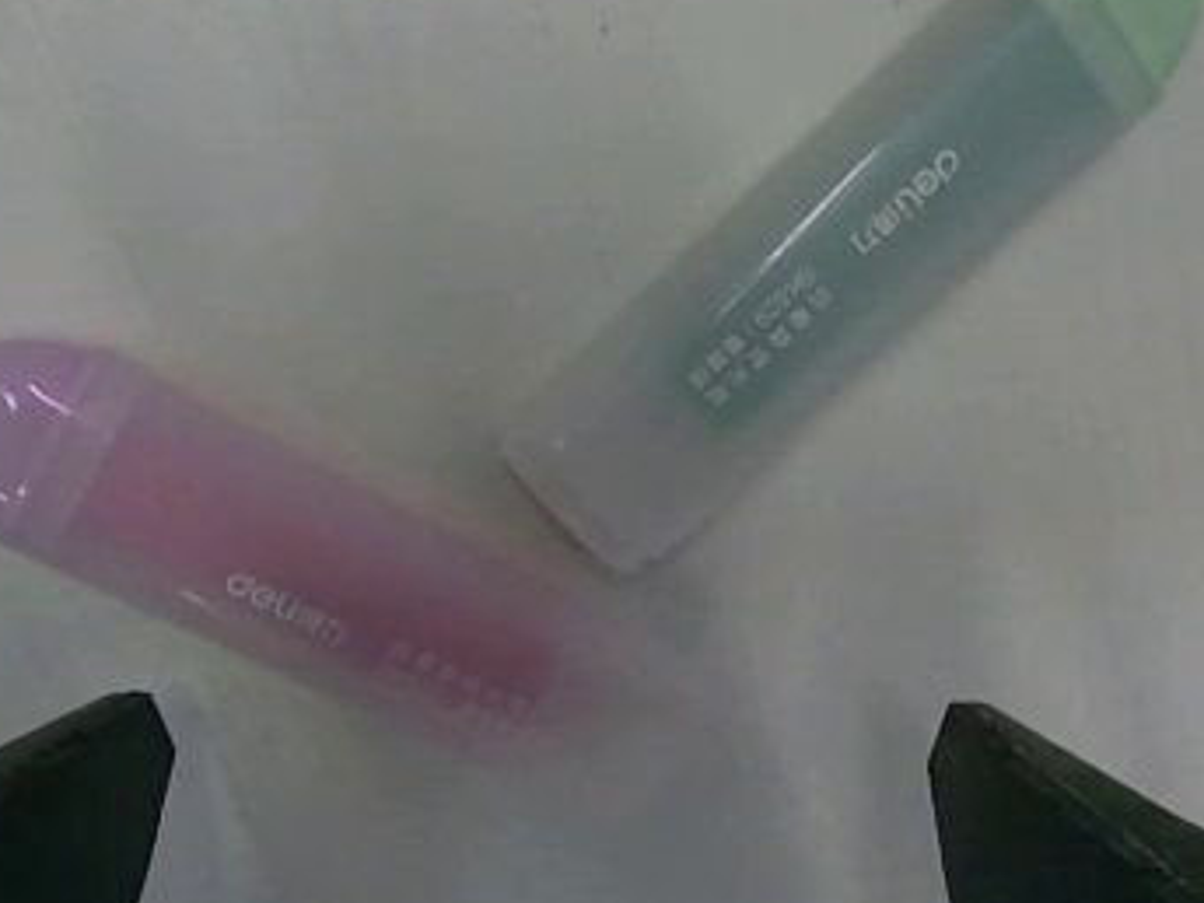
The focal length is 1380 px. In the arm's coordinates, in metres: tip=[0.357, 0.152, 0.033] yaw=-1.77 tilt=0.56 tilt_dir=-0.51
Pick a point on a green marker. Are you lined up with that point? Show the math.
Green marker: pixel (1034, 71)
Spot straight below the gripper: (526, 689)
Offset right in the picture ≈ 0.054 m
Offset up in the picture ≈ 0.068 m
Picture right, in the arm's axes = (cos(yaw), sin(yaw)) = (cos(-1.77), sin(-1.77)) = (-0.198, -0.980)
Picture up, in the arm's axes = (-sin(yaw), cos(yaw)) = (0.980, -0.198)
Move = offset right · picture right + offset up · picture up = 0.054 · (-0.198, -0.980) + 0.068 · (0.980, -0.198) = (0.056, -0.066) m
Goal = tip + move = (0.357, 0.152) + (0.056, -0.066) = (0.413, 0.086) m
Distance to move = √(0.056² + (-0.066)²) = 0.087 m
Lined up (within 0.02 m)? 0.087 ≥ 0.02, so no
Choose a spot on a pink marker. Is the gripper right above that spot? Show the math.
Pink marker: pixel (99, 474)
Spot straight below the gripper: (526, 689)
Offset right in the picture ≈ -0.044 m
Offset up in the picture ≈ 0.028 m
Picture right, in the arm's axes = (cos(yaw), sin(yaw)) = (cos(-1.77), sin(-1.77)) = (-0.198, -0.980)
Picture up, in the arm's axes = (-sin(yaw), cos(yaw)) = (0.980, -0.198)
Move = offset right · picture right + offset up · picture up = -0.044 · (-0.198, -0.980) + 0.028 · (0.980, -0.198) = (0.036, 0.038) m
Goal = tip + move = (0.357, 0.152) + (0.036, 0.038) = (0.393, 0.190) m
Distance to move = √(0.036² + 0.038²) = 0.052 m
Lined up (within 0.02 m)? 0.052 ≥ 0.02, so no
